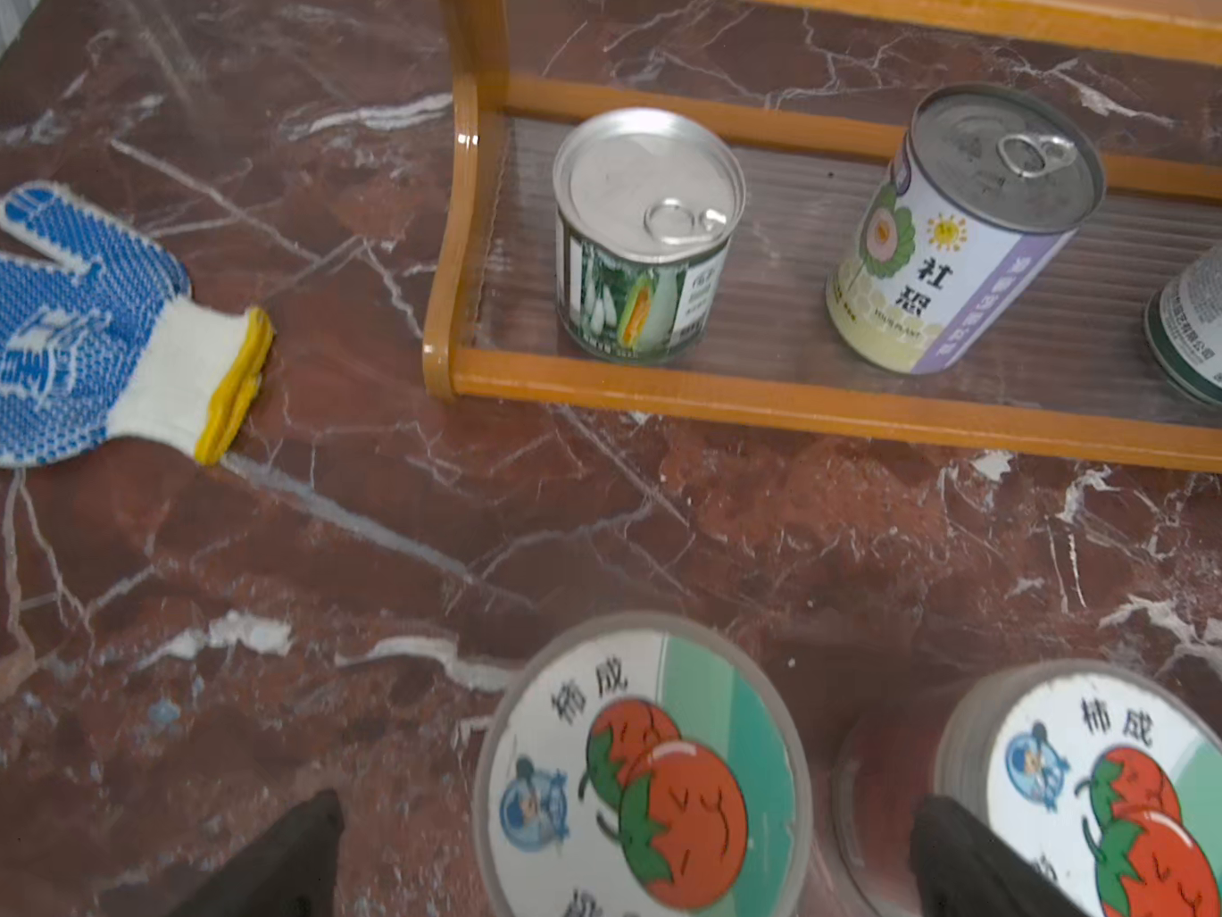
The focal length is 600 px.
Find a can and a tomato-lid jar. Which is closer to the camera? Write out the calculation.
Can: pixel (995, 178), depth ~ 22.3 cm
Tomato-lid jar: pixel (644, 807), depth ~ 14.5 cm
Comparison: 14.5 < 22.3
Closer: tomato-lid jar
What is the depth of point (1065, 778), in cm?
15.5
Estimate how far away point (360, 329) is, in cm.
28.8
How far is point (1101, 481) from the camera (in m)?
0.29
